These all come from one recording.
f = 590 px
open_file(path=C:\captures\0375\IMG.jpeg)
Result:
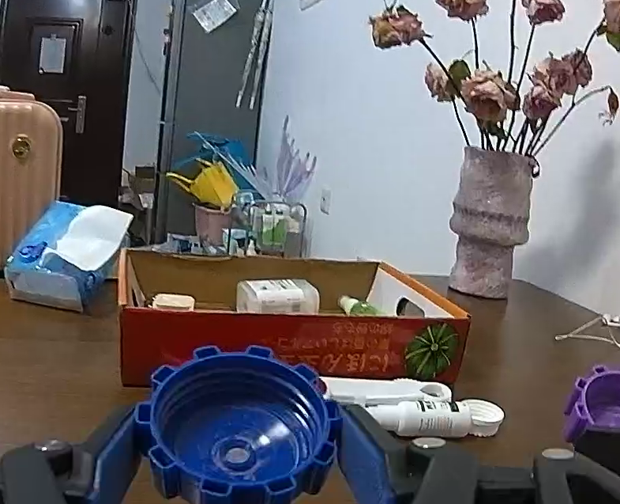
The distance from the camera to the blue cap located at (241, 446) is 14.8 centimeters.
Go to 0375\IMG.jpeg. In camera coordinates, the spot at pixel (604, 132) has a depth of 94.7 centimeters.
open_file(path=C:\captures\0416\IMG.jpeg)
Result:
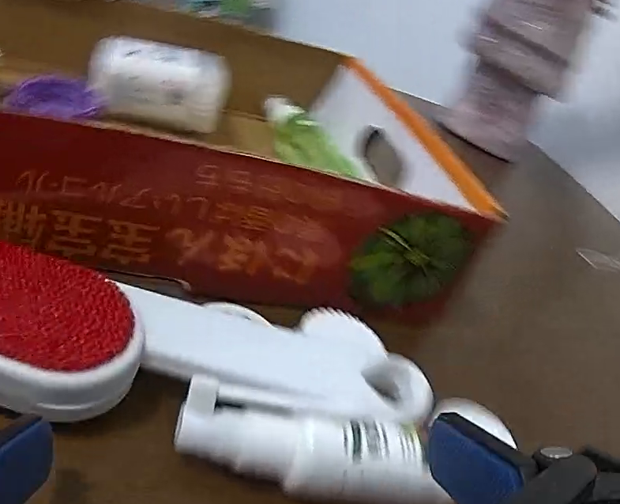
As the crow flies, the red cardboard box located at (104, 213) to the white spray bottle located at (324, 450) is 11.6 centimeters.
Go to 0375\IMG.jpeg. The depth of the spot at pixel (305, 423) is 15.1 centimeters.
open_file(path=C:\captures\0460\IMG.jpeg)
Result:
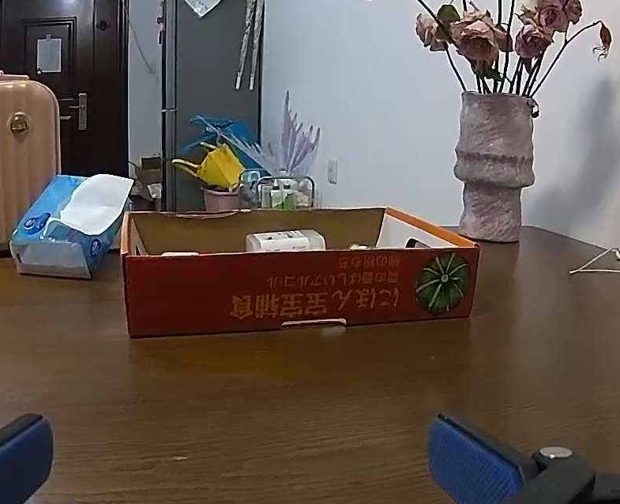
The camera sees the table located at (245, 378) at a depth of 41.0 centimeters.
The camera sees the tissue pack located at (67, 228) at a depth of 59.9 centimeters.
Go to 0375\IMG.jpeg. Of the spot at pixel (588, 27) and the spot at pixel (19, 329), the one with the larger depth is the spot at pixel (588, 27).
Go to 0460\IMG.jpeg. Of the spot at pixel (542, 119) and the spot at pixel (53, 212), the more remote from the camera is the spot at pixel (542, 119).
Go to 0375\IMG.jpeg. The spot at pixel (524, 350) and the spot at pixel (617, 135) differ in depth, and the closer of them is the spot at pixel (524, 350).
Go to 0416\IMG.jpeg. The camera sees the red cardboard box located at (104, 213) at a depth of 20.9 centimeters.
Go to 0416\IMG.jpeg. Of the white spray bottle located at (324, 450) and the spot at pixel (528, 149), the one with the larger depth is the spot at pixel (528, 149).
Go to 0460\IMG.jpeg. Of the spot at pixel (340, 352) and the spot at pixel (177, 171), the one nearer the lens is the spot at pixel (340, 352).
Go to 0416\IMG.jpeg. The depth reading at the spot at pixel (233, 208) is 22.3 centimeters.
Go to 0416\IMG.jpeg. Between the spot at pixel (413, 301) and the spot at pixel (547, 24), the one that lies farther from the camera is the spot at pixel (547, 24).
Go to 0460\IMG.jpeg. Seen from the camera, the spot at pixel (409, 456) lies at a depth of 31.9 centimeters.
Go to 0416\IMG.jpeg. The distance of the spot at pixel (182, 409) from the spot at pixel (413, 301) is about 14.2 centimeters.
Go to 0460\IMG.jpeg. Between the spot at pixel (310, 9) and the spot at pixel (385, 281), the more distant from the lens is the spot at pixel (310, 9).
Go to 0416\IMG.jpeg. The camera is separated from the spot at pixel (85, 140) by 18.8 centimeters.
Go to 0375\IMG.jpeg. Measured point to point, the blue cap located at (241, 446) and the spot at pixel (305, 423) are 1.8 centimeters apart.
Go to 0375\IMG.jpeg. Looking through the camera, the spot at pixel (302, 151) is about 262.1 centimeters away.
